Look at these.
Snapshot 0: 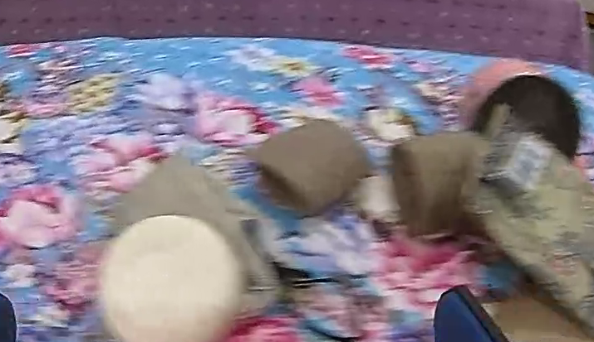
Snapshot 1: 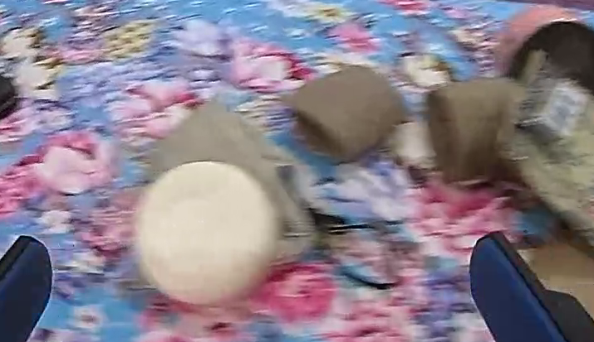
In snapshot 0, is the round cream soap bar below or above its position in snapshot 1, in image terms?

Below.

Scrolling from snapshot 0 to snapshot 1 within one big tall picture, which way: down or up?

Down.

